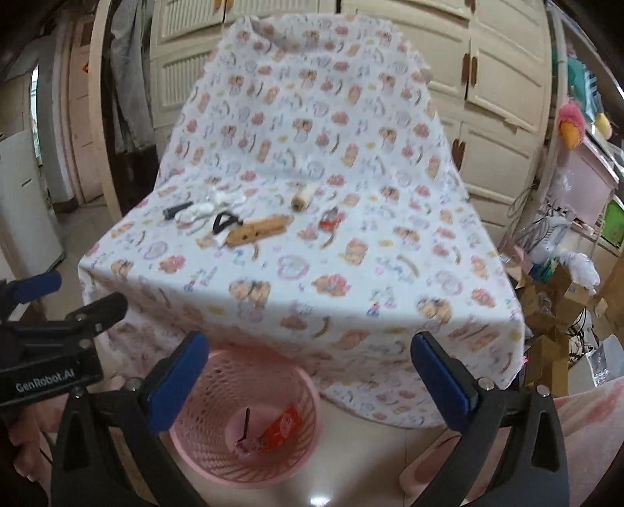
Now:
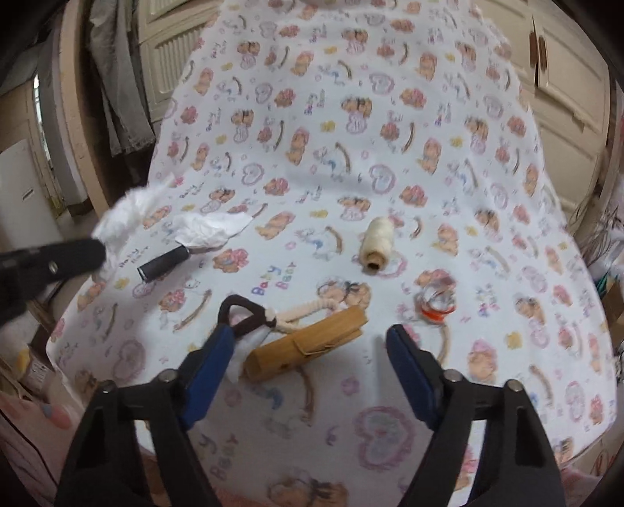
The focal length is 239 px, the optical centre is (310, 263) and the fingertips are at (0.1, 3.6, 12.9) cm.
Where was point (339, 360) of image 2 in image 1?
[273, 240]
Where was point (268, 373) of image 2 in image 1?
[237, 238]
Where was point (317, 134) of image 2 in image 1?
[276, 143]
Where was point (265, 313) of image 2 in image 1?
[238, 218]
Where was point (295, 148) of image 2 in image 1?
[261, 152]
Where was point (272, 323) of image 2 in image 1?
[241, 223]
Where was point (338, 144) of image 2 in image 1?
[289, 149]
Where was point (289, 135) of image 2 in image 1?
[259, 144]
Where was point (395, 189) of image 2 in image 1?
[324, 177]
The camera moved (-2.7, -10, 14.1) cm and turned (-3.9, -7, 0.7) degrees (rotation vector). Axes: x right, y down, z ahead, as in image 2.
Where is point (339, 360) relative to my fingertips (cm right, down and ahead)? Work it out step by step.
Same point in image 1: (273, 240)
Lens distortion: small
With the camera's turn undone = (273, 240) rotated by (3.9, 7, -0.7) degrees = (302, 224)
Disparity in y = 224 - 360 = -136 px
Pixels from centre = 224 - 263 = -39 px
Depth = (focal length · move down - pixels from centre · move ahead) / disparity = (239 · (-10) - (-39) · 14.1) / (-136) = (-2390 - (-549.9)) / (-136) = -1840.1 / (-136) = 13.5 cm
Right of the camera ≈ 1.7 cm
Down from the camera ≈ 5.8 cm
From the fingertips = (right, down, depth) - fingertips = (1.7, 5.8, 13.5) - (0.1, 3.6, 12.9) = (1.6, 2.2, 0.6) cm
Would closing now pinch that exact spot? no
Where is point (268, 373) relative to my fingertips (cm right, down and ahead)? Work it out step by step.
Same point in image 1: (237, 238)
Lens distortion: small
With the camera's turn undone = (237, 238) rotated by (3.9, 7, -0.7) degrees = (267, 223)
Disparity in y = 223 - 373 = -150 px
Pixels from centre = 223 - 263 = -40 px
Depth = (focal length · move down - pixels from centre · move ahead) / disparity = (239 · (-10) - (-40) · 14.1) / (-150) = (-2390 - (-564)) / (-150) = -1826 / (-150) = 12.2 cm
Right of the camera ≈ -2.3 cm
Down from the camera ≈ 6.1 cm
From the fingertips = (right, down, depth) - fingertips = (-2.3, 6.1, 12.2) - (0.1, 3.6, 12.9) = (-2.4, 2.5, -0.7) cm
Would closing now pinch that exact spot? no
